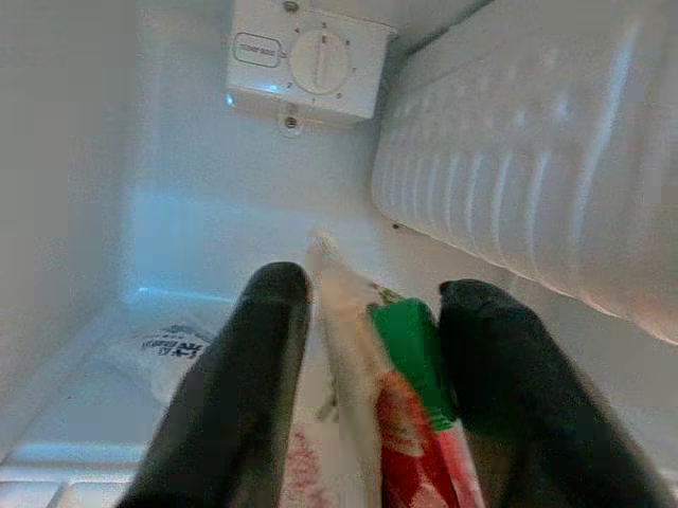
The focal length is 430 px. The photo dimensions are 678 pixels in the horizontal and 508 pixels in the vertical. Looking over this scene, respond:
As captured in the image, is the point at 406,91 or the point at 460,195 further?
the point at 406,91

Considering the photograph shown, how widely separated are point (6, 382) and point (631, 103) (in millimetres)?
216

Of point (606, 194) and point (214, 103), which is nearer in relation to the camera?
point (606, 194)

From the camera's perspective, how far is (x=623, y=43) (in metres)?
0.095

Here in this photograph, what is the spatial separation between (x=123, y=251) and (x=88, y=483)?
0.140 metres

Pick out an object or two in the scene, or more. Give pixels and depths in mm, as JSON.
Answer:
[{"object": "round dial", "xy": [308, 58], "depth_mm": 212}, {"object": "small printed bag", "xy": [171, 350], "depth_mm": 235}, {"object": "food packet", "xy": [397, 424], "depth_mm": 72}, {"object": "ribbed white panel", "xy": [530, 170], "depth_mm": 121}]

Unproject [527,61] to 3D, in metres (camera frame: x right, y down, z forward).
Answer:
(0.057, -0.057, 0.131)

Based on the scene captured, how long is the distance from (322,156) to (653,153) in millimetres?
208

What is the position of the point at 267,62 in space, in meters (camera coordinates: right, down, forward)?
(-0.035, -0.091, 0.210)

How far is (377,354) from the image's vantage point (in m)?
0.078

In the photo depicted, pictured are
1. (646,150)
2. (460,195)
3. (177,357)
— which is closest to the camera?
(646,150)

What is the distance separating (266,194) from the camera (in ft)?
0.905

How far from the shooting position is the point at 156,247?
10.74 inches

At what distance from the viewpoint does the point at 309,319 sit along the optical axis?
0.267 feet

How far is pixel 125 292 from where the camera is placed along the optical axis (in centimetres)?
26.6

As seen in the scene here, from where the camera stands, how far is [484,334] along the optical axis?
0.235 feet

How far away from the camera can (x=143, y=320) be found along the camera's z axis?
0.264 metres

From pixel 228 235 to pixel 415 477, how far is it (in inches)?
8.97
